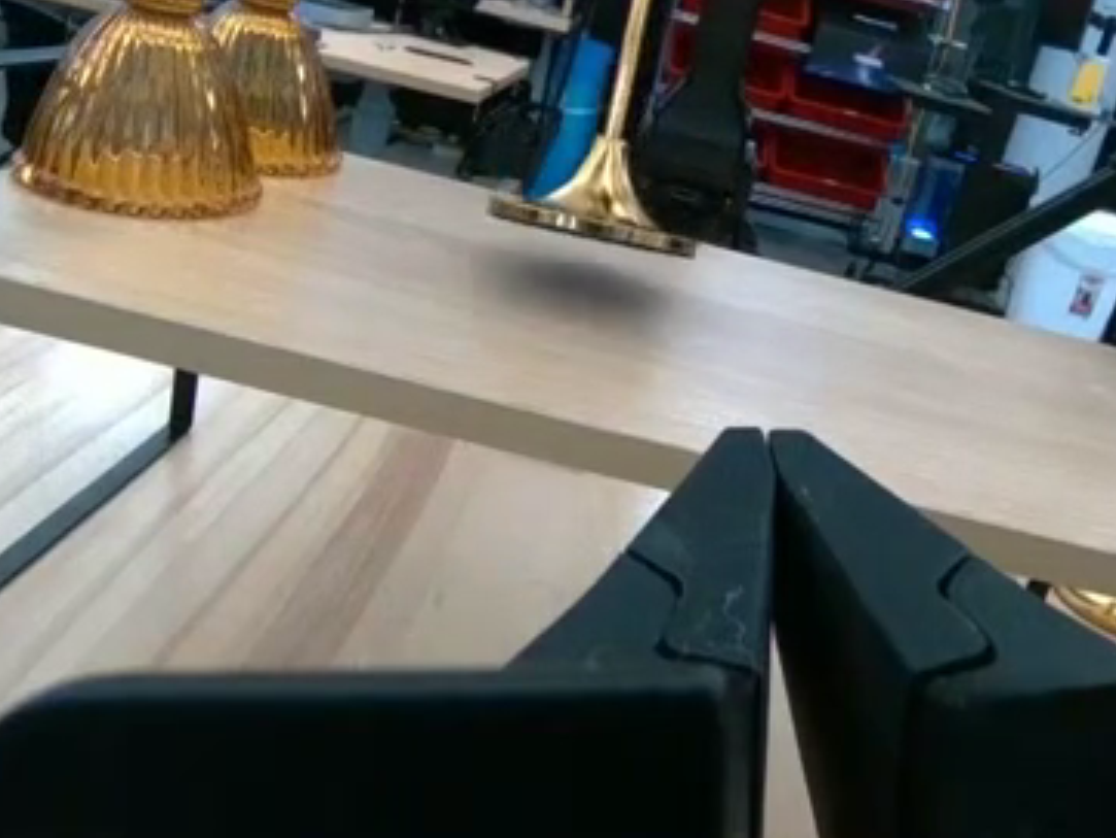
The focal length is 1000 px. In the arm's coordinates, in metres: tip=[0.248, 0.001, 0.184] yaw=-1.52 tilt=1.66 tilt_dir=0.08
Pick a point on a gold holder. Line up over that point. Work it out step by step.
Gold holder: pixel (592, 208)
Going straight down, the gripper lands: below the image
Error right in the image ≈ -0.038 m
Error up in the image ≈ 0.235 m
Image right, in the arm's axes = (cos(yaw), sin(yaw)) = (cos(-1.52), sin(-1.52)) = (0.051, -0.999)
Image up, in the arm's axes = (-sin(yaw), cos(yaw)) = (0.999, 0.051)
Move = error right · image right + error up · image up = -0.038 · (0.051, -0.999) + 0.235 · (0.999, 0.051) = (0.233, 0.050) m
New position = tip + move = (0.248, 0.001) + (0.233, 0.050) = (0.481, 0.051) m
Distance to move = √(0.233² + 0.050²) = 0.238 m
Lined up to begin with (within 0.02 m)? 0.238 ≥ 0.02, so no
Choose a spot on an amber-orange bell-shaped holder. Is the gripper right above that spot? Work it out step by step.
Amber-orange bell-shaped holder: pixel (137, 149)
Going straight down, the gripper lands: below the image
Error right in the image ≈ -0.166 m
Error up in the image ≈ 0.185 m
Image right, in the arm's axes = (cos(yaw), sin(yaw)) = (cos(-1.52), sin(-1.52)) = (0.051, -0.999)
Image up, in the arm's axes = (-sin(yaw), cos(yaw)) = (0.999, 0.051)
Move = error right · image right + error up · image up = -0.166 · (0.051, -0.999) + 0.185 · (0.999, 0.051) = (0.176, 0.175) m
New position = tip + move = (0.248, 0.001) + (0.176, 0.175) = (0.424, 0.176) m
Distance to move = √(0.176² + 0.175²) = 0.248 m
Lined up (within 0.02 m)? 0.248 ≥ 0.02, so no
